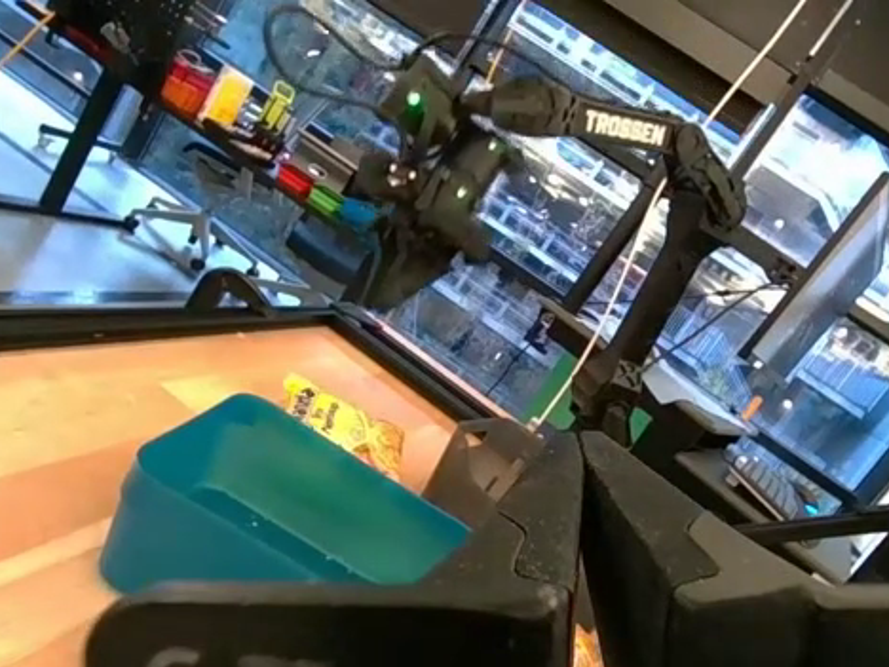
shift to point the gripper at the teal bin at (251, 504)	18.4 cm to the left and 17.6 cm down
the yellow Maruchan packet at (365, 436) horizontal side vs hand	Left
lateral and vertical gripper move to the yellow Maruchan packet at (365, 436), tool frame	13.5 cm to the left and 18.3 cm down
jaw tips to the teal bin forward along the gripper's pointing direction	24.4 cm
